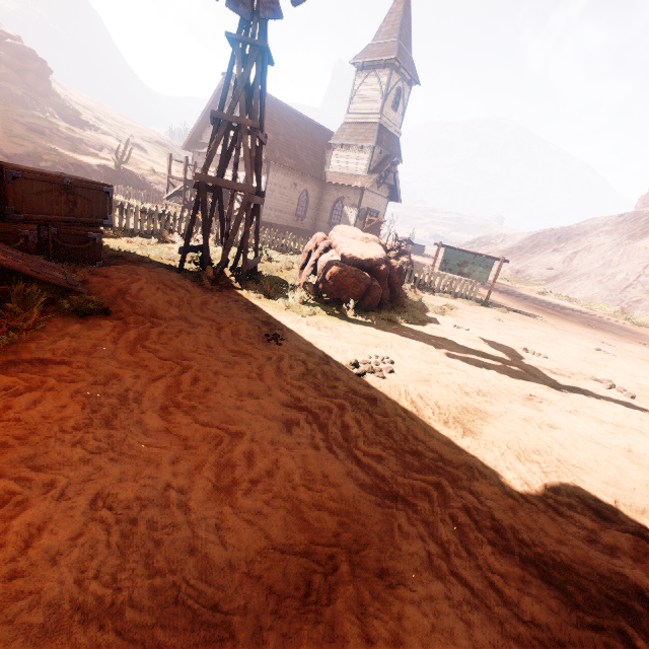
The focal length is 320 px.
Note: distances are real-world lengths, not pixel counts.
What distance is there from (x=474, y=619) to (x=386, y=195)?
28759mm

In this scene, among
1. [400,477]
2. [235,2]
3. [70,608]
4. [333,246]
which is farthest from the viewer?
[333,246]

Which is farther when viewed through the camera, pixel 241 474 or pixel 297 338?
pixel 297 338

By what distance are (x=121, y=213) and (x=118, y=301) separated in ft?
28.1

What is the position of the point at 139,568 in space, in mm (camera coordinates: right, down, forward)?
(-1065, 1404, 1868)

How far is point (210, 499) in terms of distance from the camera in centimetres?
239

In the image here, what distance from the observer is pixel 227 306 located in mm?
6602

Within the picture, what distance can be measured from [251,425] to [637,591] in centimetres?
339

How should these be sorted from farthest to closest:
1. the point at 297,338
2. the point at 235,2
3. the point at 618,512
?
the point at 235,2 → the point at 297,338 → the point at 618,512

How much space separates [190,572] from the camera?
1898 mm

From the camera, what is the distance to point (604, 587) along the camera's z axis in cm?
244

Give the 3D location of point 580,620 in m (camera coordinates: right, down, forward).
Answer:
(1.72, 1.98, 2.18)

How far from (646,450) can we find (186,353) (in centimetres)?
680

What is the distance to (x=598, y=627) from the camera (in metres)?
2.16

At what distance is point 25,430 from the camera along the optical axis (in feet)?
8.52

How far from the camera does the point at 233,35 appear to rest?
274 inches

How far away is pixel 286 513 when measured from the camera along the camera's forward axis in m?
2.44

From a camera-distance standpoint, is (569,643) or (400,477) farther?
(400,477)

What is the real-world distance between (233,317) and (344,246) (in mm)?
4154

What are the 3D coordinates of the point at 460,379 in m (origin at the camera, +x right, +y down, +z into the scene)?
(2.41, 0.98, 5.73)

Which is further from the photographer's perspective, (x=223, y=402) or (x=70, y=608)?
(x=223, y=402)

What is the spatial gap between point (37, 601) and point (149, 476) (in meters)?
0.87

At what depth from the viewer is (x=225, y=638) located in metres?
1.67
